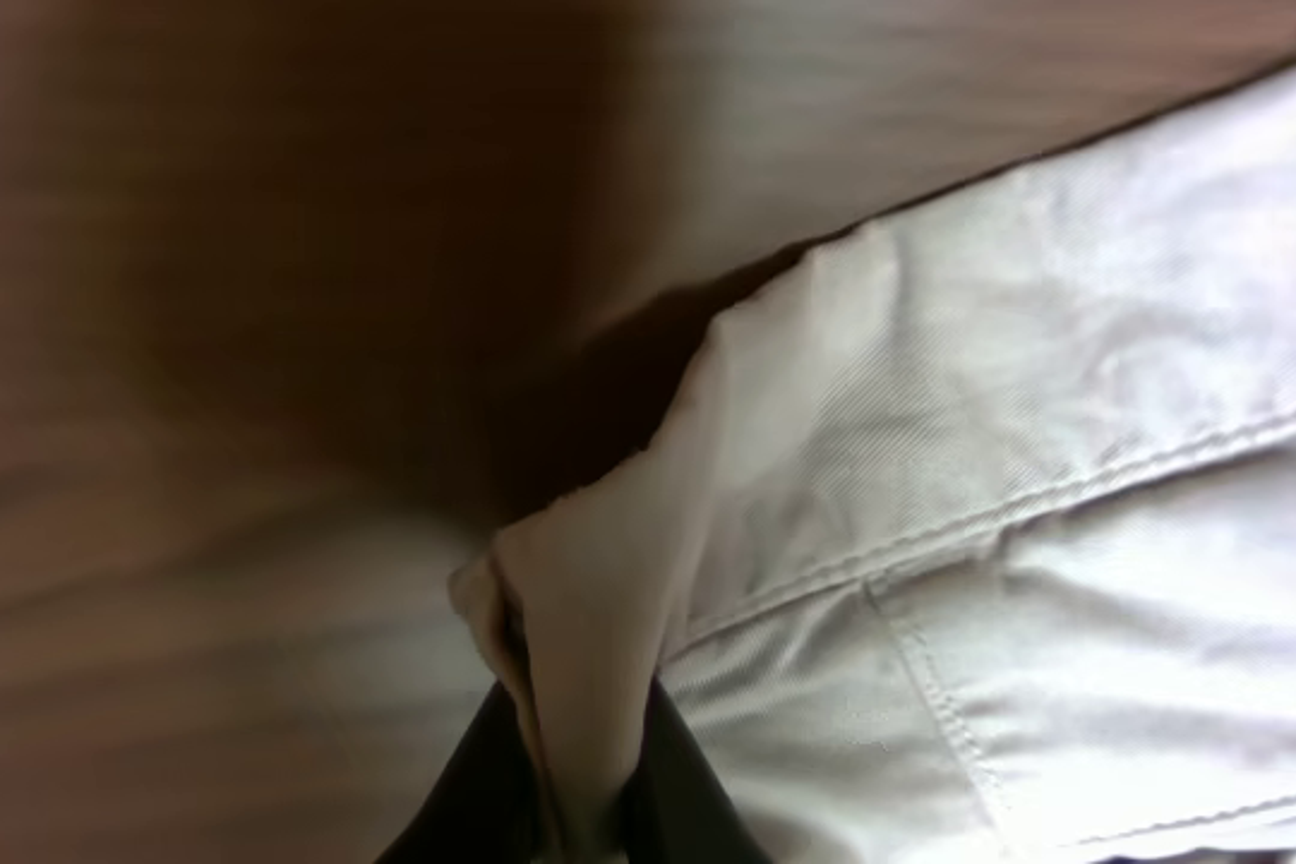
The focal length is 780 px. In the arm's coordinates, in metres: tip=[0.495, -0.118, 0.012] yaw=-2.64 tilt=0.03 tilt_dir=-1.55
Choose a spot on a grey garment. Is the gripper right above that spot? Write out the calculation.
Grey garment: at (961, 548)
Where the gripper would land: (576, 628)
Error right in the image ≈ 0.052 m
Error up in the image ≈ 0.014 m
Image right, in the arm's axes = (cos(yaw), sin(yaw)) = (cos(-2.64), sin(-2.64)) = (-0.877, -0.481)
Image up, in the arm's axes = (-sin(yaw), cos(yaw)) = (0.481, -0.877)
Move = error right × image right + error up × image up = 0.052 × (-0.877, -0.481) + 0.014 × (0.481, -0.877) = (-0.039, -0.037) m
New position = tip + move = (0.495, -0.118) + (-0.039, -0.037) = (0.456, -0.155) m
Distance to move = √((-0.039)² + (-0.037)²) = 0.054 m
Lined up (within 0.02 m)? 0.054 ≥ 0.02, so no
